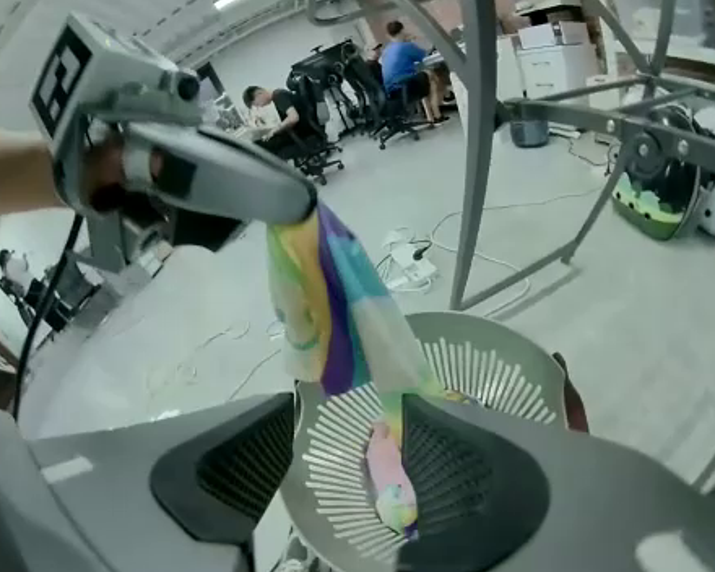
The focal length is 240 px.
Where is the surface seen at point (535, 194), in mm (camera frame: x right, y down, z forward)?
(818, -410, 947)

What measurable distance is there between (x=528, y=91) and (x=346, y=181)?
1.641 m

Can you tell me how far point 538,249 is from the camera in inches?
28.98

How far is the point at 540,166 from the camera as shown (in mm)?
1097

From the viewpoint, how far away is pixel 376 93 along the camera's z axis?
2.097 metres

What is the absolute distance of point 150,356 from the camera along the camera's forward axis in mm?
1203

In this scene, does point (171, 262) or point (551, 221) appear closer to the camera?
point (551, 221)

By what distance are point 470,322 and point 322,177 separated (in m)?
2.288

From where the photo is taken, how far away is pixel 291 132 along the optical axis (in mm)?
1939

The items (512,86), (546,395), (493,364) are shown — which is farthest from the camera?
(512,86)

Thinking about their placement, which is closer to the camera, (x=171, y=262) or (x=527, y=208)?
(x=527, y=208)

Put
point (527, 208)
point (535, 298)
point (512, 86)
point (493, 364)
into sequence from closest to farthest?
point (493, 364), point (535, 298), point (527, 208), point (512, 86)

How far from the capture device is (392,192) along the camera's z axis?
1522 millimetres

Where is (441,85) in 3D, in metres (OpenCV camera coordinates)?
(0.991, -2.284, 2.252)

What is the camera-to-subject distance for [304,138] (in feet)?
6.782

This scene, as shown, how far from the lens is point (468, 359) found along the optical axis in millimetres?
383

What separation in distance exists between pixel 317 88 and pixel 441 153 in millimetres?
1381

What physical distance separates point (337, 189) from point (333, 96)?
3.440 metres

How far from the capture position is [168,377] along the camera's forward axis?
3.238 feet

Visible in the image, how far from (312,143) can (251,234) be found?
1.062 meters

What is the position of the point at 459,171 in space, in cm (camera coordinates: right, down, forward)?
(64.4, -71.2, 139.4)

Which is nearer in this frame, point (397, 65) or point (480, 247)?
point (480, 247)

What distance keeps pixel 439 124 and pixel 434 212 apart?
214.8 centimetres
